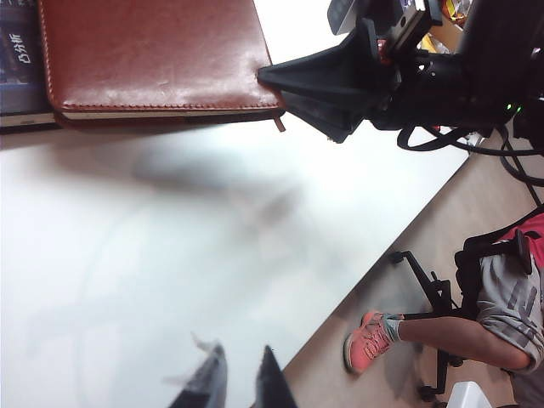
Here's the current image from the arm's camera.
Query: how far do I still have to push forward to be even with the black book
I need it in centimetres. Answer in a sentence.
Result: The axial distance from the jaws to the black book is 15.9 cm.
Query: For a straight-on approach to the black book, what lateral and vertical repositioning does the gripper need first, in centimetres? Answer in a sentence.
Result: The lateral and vertical move bringing the gripper in line with the black book is 14.0 cm left and 1.9 cm up.
